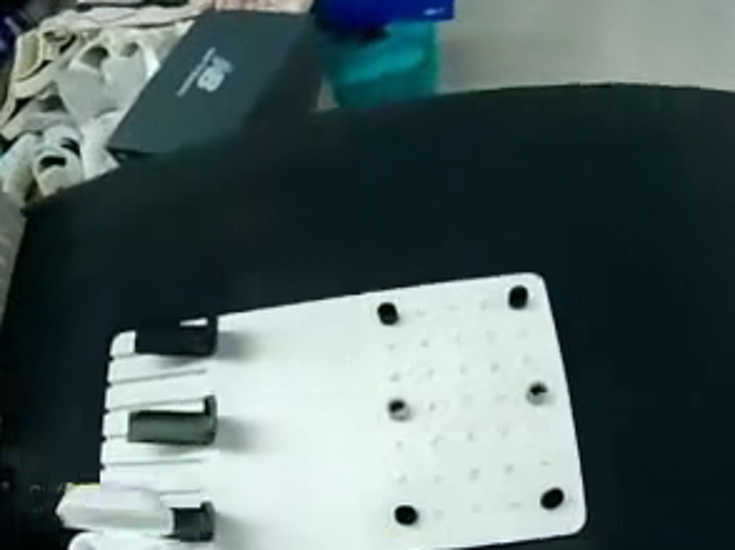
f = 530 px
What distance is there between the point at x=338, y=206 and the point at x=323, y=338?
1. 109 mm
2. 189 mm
1. 109 mm
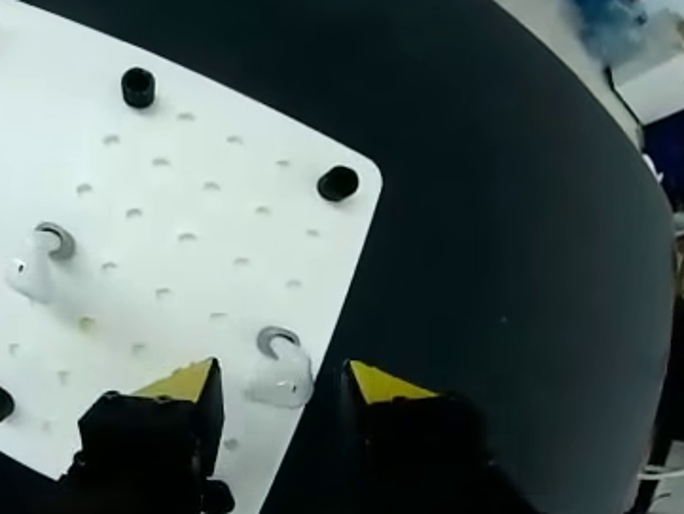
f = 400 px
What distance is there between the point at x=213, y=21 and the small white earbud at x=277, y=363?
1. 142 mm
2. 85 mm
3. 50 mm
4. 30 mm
1. 142 mm
